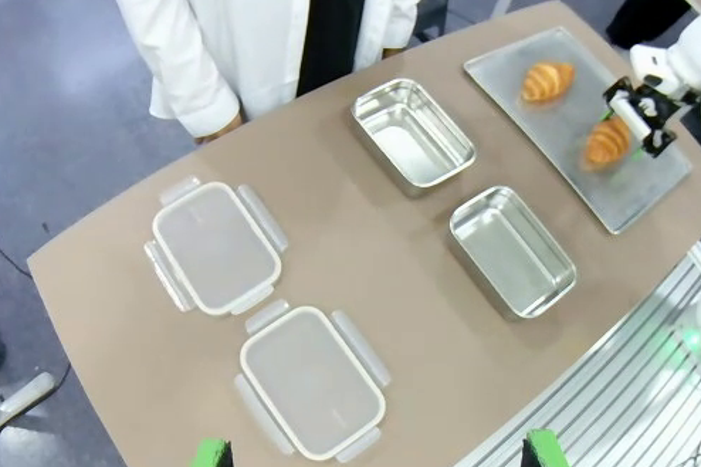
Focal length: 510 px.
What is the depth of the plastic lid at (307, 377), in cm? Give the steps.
Real size ~ 18.7 cm
Edges: (270, 325), (353, 440)
Size in the image = sqrt((353 - 270)**2 + (440 - 325)**2) = 142 px
Distance from the camera = focal length * real size / size in the image = 510 * 18.7 / 142 = 67.2 cm
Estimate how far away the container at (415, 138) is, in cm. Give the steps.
Real size ~ 18.2 cm
Edges: (378, 87), (445, 179)
Size in the image = sqrt((445 - 378)**2 + (179 - 87)**2) = 114 px
Distance from the camera = focal length * real size / size in the image = 510 * 18.2 / 114 = 81.4 cm
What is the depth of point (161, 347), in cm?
64.7
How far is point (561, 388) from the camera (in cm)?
85.8
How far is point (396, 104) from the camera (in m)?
0.806
